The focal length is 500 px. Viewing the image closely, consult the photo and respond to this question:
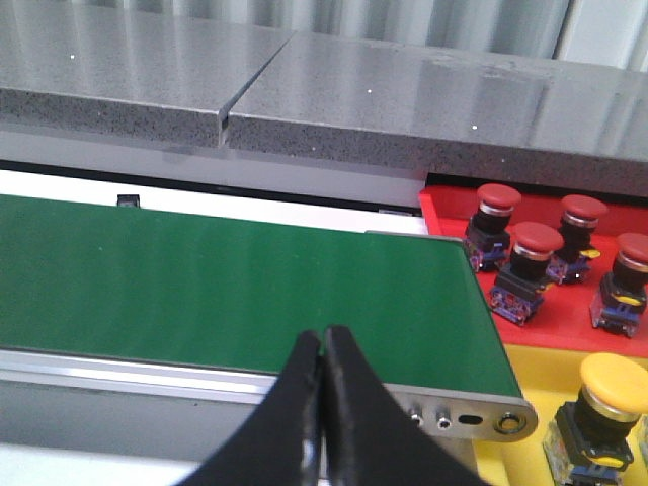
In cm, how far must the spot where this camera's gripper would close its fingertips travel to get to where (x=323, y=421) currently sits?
2.8

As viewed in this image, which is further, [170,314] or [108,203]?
[108,203]

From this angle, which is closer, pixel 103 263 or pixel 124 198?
pixel 103 263

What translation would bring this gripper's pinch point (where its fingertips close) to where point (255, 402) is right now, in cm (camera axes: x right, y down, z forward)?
(-3.5, 5.3, 13.2)

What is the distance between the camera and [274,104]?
547mm

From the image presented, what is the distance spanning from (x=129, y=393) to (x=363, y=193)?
35.9 centimetres

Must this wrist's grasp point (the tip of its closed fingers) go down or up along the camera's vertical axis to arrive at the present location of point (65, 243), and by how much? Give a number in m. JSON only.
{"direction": "up", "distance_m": 0.024}

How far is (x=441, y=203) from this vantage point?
0.54 meters

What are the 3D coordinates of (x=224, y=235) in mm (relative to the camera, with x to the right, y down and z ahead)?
(-68, 3, 350)

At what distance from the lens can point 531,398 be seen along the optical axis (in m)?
0.34

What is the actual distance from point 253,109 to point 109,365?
0.34 metres

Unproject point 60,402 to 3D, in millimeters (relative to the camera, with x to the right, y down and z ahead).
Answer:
(-132, 87, 256)

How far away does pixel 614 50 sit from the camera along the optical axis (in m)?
1.00

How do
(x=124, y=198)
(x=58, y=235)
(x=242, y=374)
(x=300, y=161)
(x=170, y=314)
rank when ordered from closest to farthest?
(x=242, y=374) < (x=170, y=314) < (x=58, y=235) < (x=124, y=198) < (x=300, y=161)

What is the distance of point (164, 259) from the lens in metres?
0.32

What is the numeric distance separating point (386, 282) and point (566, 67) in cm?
80.7

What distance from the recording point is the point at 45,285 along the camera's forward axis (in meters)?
0.29

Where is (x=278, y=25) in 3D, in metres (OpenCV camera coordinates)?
(-0.090, -0.444, 1.082)

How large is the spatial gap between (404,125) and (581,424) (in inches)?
13.42

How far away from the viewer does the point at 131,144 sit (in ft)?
1.78

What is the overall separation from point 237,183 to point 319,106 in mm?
126

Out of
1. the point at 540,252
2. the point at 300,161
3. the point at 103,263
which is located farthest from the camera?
the point at 300,161

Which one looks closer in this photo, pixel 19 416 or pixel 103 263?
pixel 19 416

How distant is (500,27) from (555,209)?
65.4 centimetres

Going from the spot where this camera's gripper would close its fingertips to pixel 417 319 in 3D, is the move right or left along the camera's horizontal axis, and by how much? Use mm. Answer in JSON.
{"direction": "right", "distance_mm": 54}

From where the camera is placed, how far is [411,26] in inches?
41.64

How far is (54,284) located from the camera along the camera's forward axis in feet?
0.94
